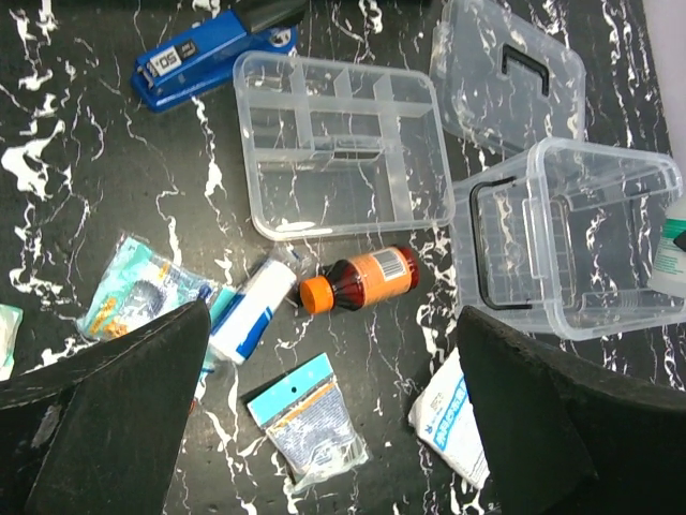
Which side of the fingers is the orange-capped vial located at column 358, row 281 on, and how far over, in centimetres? 1.9 cm right
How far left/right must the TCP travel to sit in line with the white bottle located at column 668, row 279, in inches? 9.9 in right
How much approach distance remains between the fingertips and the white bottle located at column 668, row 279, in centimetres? 11.0 cm
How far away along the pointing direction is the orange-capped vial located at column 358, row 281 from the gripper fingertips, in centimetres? 12.2 cm
